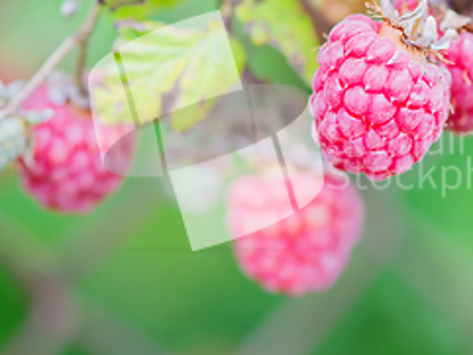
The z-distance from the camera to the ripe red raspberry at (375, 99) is seventeen centimetres.
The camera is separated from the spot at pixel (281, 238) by twenty-three centimetres.
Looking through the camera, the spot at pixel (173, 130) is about nineteen centimetres away.
